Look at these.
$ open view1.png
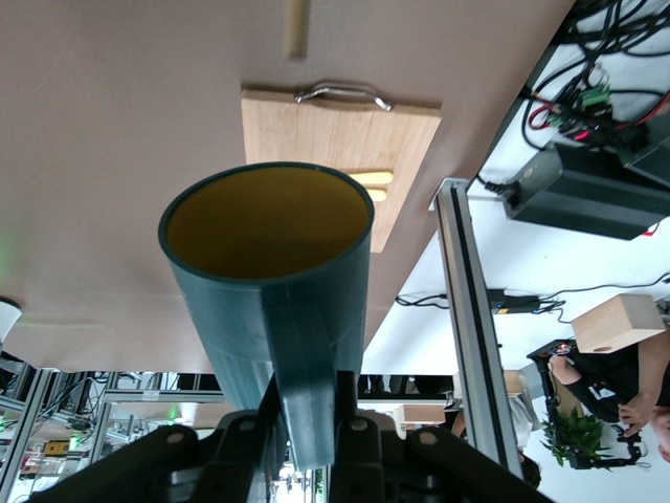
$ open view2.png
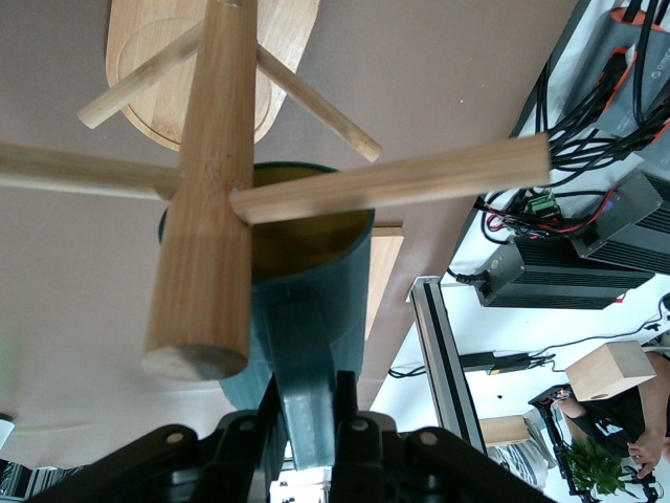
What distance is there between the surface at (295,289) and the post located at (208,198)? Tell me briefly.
Straight line: 4.1cm.
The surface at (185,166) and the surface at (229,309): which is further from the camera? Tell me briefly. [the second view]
Farther: the surface at (185,166)
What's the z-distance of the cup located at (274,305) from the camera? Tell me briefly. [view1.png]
13.6cm or so.
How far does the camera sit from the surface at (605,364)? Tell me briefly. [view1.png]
The surface at (605,364) sits about 159.4cm away.
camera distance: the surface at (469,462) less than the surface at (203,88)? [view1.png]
yes
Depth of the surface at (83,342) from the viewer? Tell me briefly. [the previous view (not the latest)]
125.9cm, roughly.
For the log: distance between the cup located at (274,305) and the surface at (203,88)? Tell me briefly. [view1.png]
It's about 41.1cm.
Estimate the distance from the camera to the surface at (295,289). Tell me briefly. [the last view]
About 13.2cm from the camera.
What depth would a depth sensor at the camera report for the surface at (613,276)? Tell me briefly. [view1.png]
92.0cm or so.
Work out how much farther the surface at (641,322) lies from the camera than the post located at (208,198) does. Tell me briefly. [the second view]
My estimate is 82.6cm.
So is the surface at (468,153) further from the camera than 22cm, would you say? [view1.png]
yes
